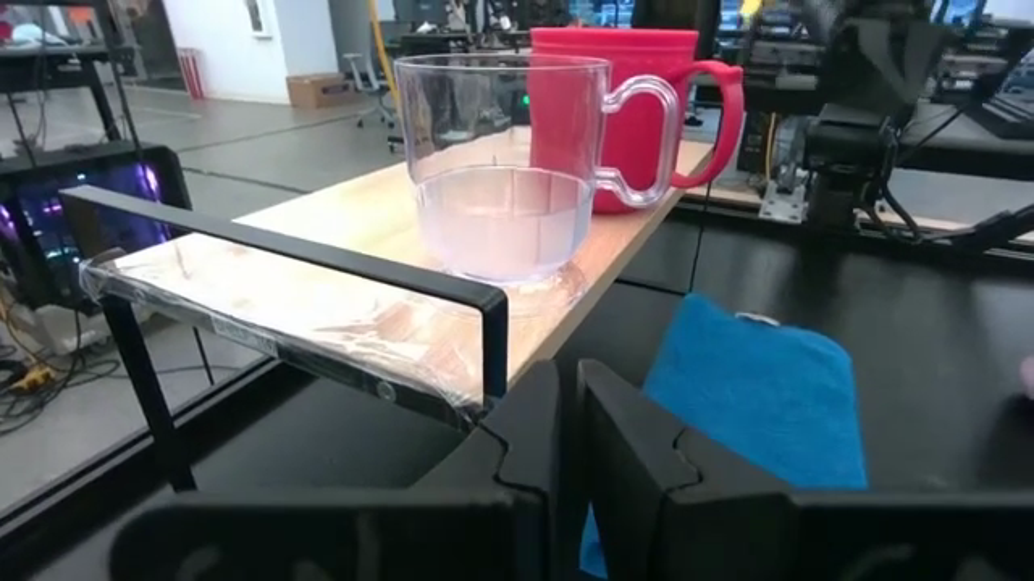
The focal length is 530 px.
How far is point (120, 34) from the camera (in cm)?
209.9
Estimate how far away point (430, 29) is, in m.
4.45
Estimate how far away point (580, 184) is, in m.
0.18
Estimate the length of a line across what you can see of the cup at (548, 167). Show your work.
True size ≈ 9.3 cm
Edges: (409, 172), (672, 164)
Size in pixels = sqrt((672 - 409)^2 + (172 - 164)^2) = 263 px
